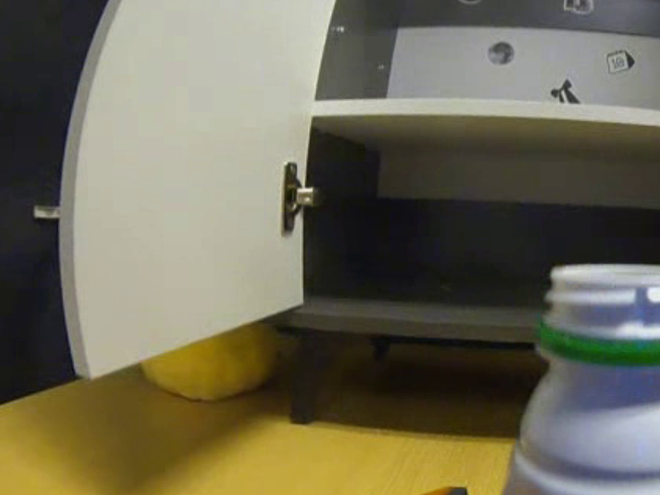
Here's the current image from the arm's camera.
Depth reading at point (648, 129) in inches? 14.2 inches.
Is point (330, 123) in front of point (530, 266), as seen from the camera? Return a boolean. True
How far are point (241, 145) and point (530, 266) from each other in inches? 17.1 inches.
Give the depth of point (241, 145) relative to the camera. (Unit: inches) 14.6 inches.
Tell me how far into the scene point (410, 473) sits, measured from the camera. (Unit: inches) 15.2 inches.
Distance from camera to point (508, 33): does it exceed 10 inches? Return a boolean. True
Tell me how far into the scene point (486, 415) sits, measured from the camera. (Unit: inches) 19.3 inches.
